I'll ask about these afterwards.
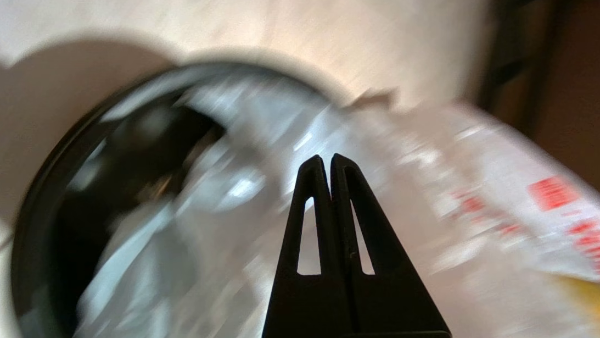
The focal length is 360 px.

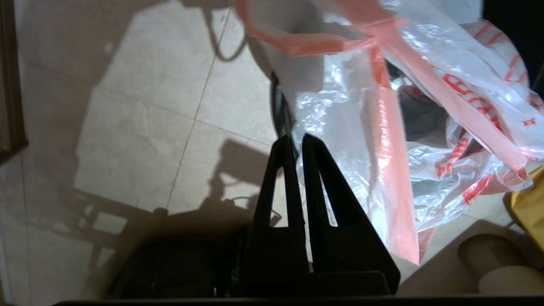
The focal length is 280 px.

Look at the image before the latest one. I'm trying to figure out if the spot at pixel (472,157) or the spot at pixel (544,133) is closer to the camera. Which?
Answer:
the spot at pixel (472,157)
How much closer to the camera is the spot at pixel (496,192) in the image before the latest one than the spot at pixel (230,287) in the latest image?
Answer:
0.080 meters
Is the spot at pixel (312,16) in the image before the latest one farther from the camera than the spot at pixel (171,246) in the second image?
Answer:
no
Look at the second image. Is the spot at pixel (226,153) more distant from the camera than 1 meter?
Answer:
no
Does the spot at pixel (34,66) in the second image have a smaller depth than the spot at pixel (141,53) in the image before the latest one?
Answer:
no
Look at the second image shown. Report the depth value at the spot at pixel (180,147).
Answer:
0.589 meters
